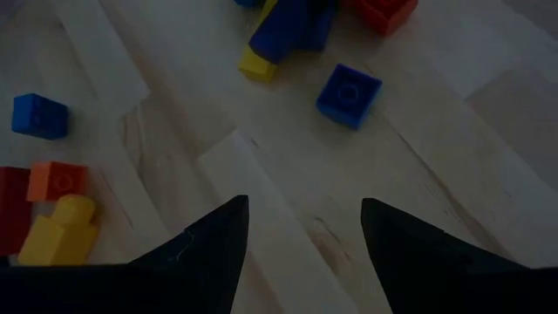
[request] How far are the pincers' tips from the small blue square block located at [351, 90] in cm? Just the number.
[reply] 10.7
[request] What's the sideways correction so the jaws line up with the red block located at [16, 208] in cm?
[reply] left 24.3
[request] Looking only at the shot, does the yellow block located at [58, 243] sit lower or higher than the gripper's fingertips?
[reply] lower
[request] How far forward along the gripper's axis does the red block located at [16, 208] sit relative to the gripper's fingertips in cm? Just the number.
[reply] 11.8
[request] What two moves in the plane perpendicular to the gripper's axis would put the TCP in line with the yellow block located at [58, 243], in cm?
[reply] left 17.8, then down 7.8
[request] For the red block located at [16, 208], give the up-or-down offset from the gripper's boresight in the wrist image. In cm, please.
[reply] down 7.2
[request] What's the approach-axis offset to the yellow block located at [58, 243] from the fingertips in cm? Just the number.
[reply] 7.8
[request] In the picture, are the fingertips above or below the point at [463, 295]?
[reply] above
